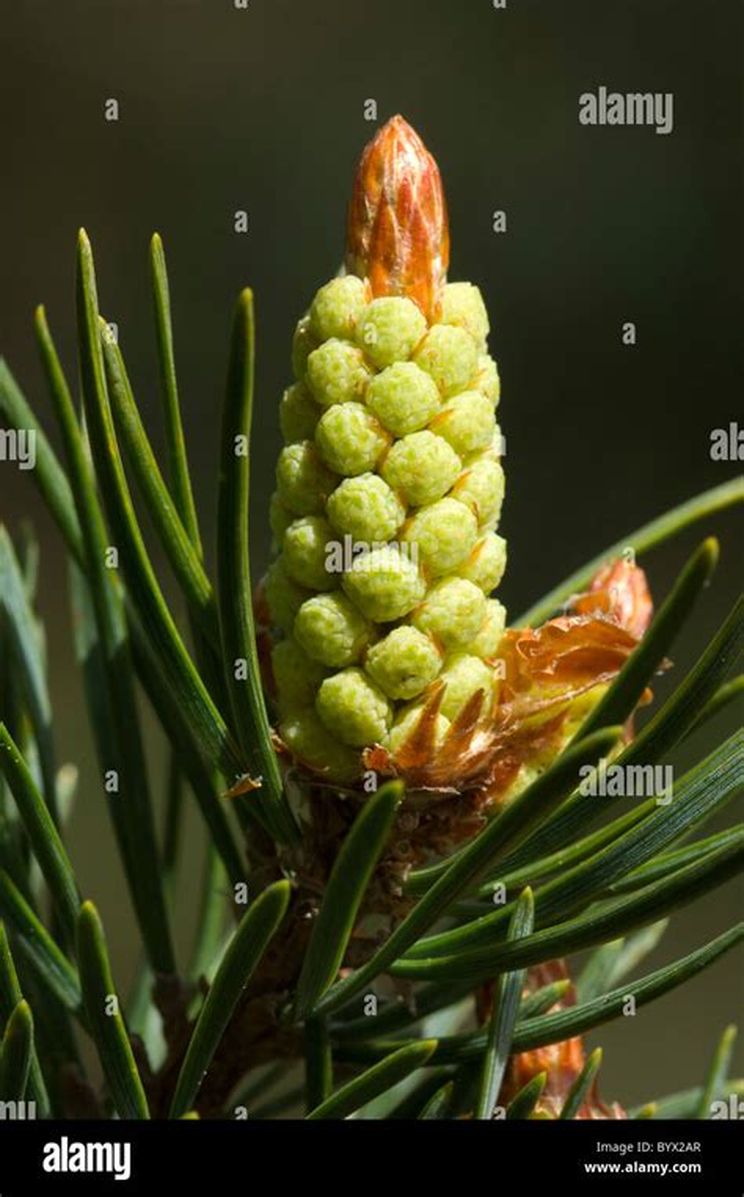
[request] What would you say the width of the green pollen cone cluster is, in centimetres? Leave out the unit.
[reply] 1.4
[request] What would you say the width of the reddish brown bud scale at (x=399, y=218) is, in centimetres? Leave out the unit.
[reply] 0.6
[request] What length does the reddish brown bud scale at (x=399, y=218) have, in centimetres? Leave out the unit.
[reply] 1.3
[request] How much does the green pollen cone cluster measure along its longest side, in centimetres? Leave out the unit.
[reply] 3.0
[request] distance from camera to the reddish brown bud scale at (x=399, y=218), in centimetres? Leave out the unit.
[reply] 12.9
